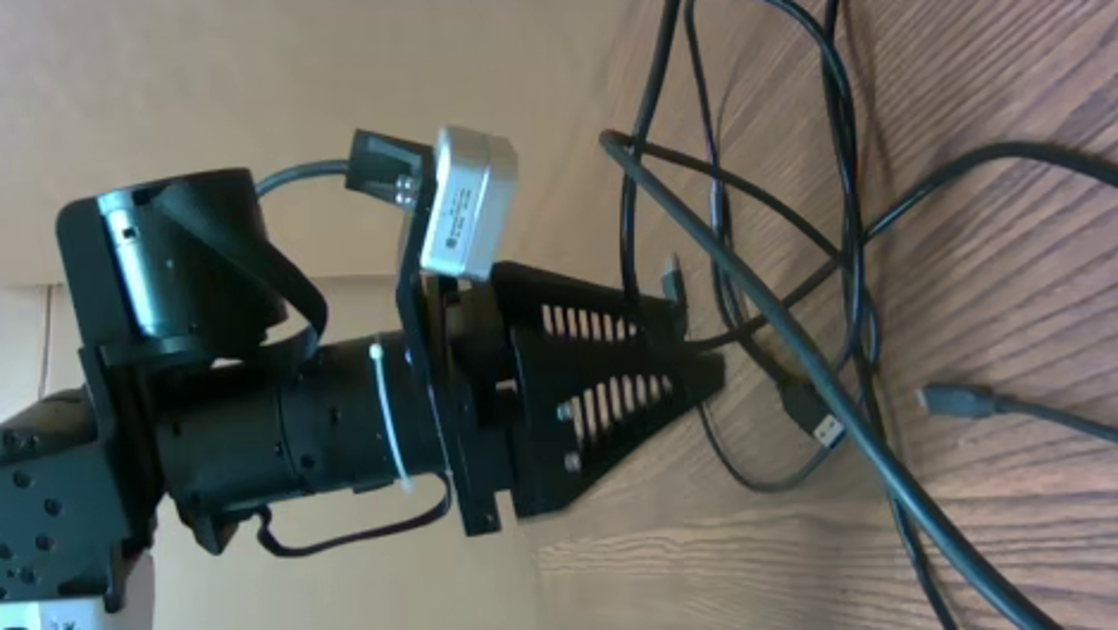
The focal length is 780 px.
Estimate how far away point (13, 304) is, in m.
1.13
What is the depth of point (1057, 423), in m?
0.25
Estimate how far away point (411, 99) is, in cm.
66.8
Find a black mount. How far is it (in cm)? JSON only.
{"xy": [520, 383], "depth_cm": 26.3}
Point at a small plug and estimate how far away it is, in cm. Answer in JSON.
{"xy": [961, 402], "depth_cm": 28.2}
